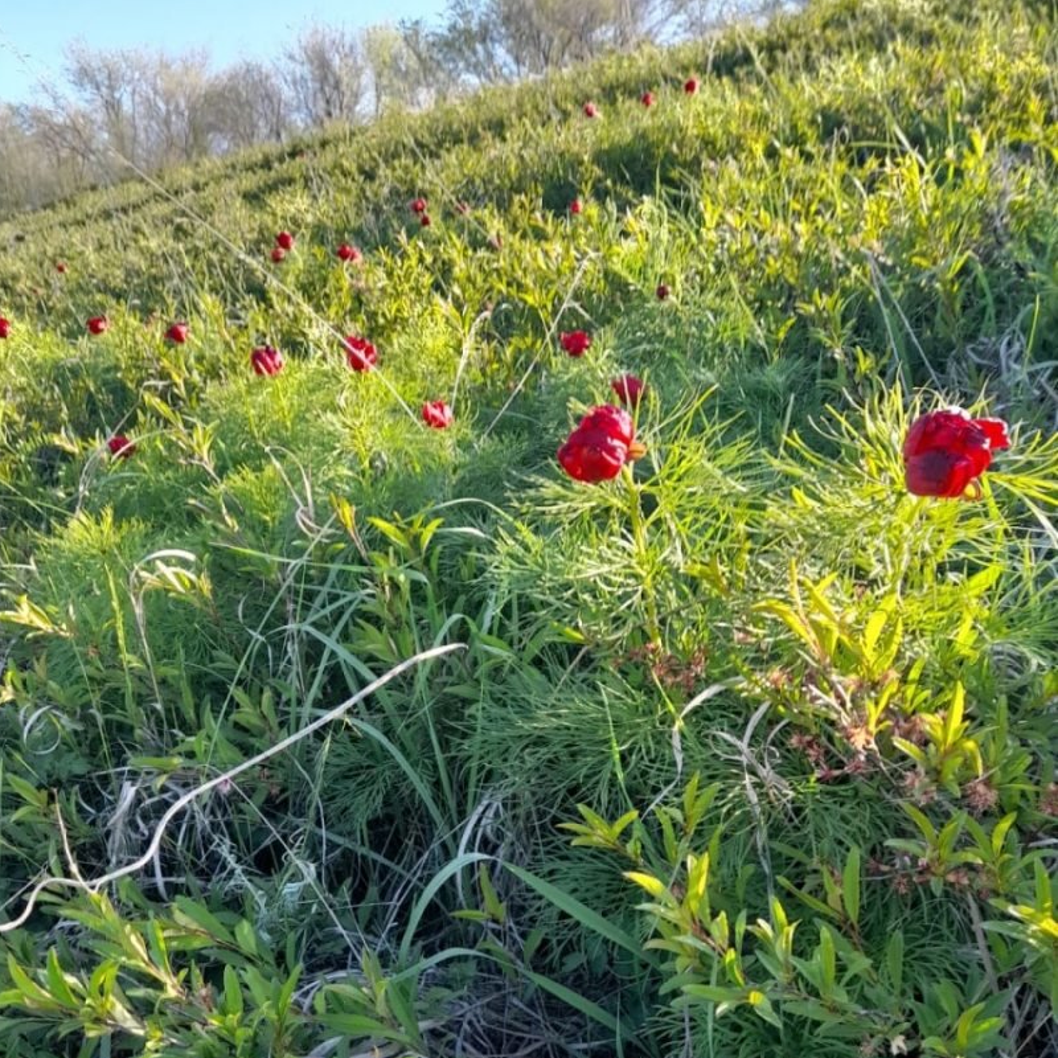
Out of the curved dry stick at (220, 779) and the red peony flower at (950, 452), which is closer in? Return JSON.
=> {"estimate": "red peony flower"}
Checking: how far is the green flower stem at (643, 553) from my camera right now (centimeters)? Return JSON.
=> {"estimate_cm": 90.7}
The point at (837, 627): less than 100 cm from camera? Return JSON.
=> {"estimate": true}
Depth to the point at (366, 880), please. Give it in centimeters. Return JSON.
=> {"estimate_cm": 111.0}
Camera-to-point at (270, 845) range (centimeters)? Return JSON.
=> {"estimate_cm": 112.1}
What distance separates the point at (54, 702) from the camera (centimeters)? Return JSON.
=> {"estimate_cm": 124.4}
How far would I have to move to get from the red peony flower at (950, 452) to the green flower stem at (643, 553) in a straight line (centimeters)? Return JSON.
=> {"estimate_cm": 24.7}
